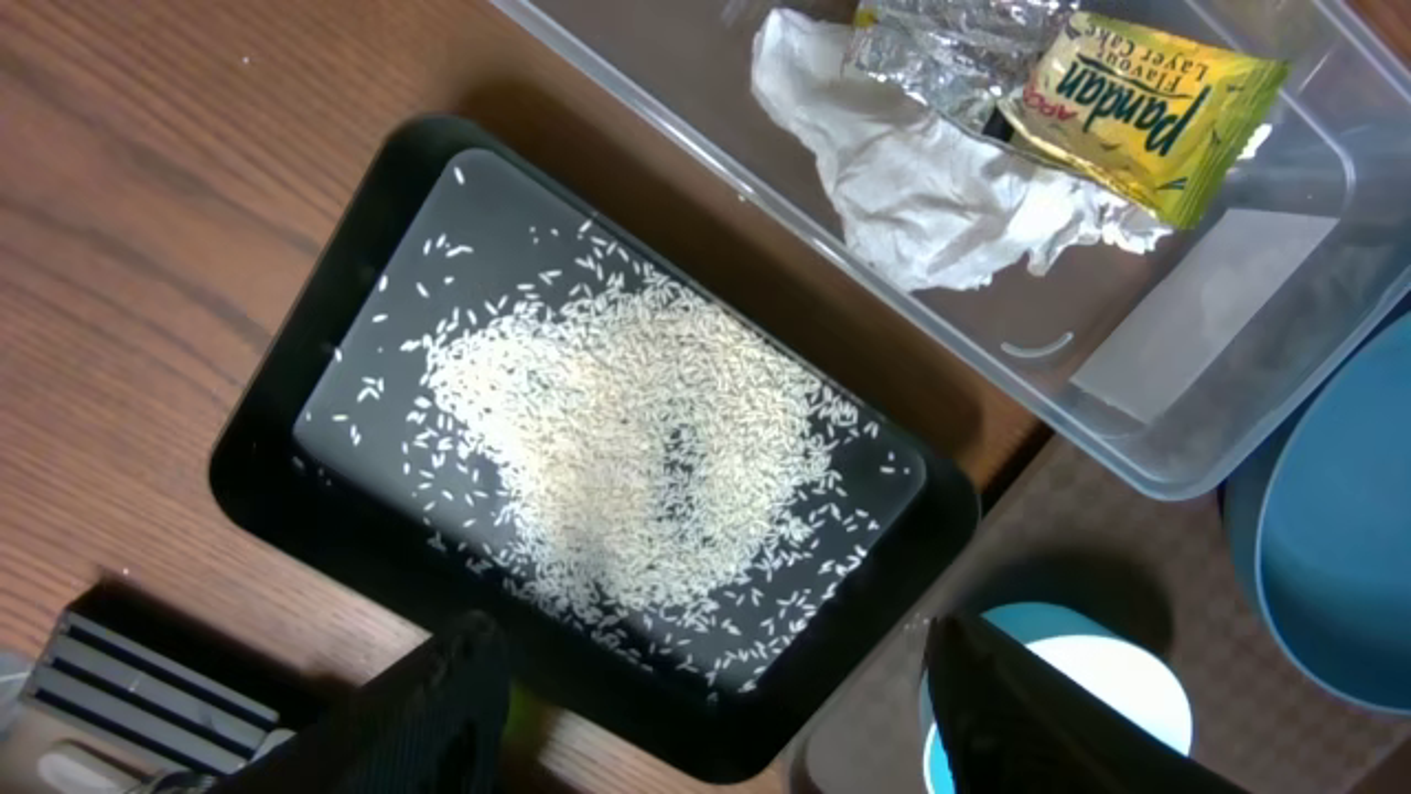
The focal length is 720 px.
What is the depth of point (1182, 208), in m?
0.220
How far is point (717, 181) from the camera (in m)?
0.292
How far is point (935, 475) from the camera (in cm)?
32.2
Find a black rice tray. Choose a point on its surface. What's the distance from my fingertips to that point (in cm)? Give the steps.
Where the fingertips would meet: pixel (702, 651), depth: about 9.5 cm
Black rice tray: pixel (360, 475), depth: about 32.1 cm
Ahead = object depth - fingertip depth = 32.1 - 9.5 = 22.6 cm
Right of the fingertips: about -15.6 cm
Down from the fingertips: about 0.1 cm
Straight-line distance = sqrt(ahead^2 + right^2 + down^2) = sqrt(22.6^2 + (-15.6)^2 + 0.1^2) = 27.5 cm
